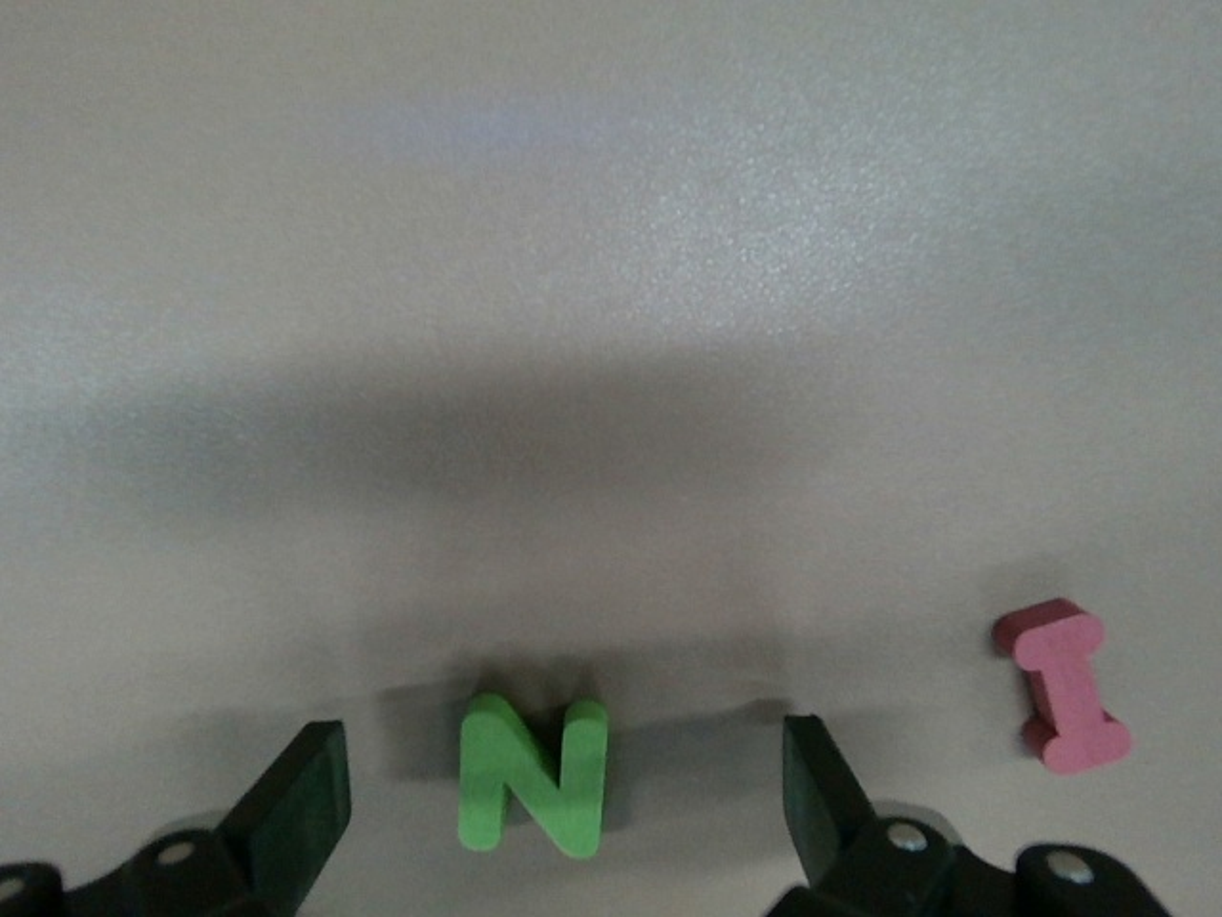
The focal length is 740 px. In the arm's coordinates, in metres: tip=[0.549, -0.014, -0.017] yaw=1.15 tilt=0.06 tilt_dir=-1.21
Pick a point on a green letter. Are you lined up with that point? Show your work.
Green letter: at (503, 759)
Going straight down, the gripper lands at: (566, 730)
Gap right in the image: about -0.011 m
Gap up in the image: about 0.004 m
Image right, in the arm's axes = (cos(yaw), sin(yaw)) = (cos(1.15), sin(1.15)) = (0.408, 0.913)
Image up, in the arm's axes = (-sin(yaw), cos(yaw)) = (-0.913, 0.408)
Move = gap right * image right + gap up * image up = -0.011 * (0.408, 0.913) + 0.004 * (-0.913, 0.408) = (-0.008, -0.008) m
New position = tip + move = (0.549, -0.014) + (-0.008, -0.008) = (0.541, -0.022) m
Distance to move = sqrt((-0.008)^2 + (-0.008)^2) = 0.011 m
Lined up (within 0.02 m)? 0.011 < 0.02, so yes
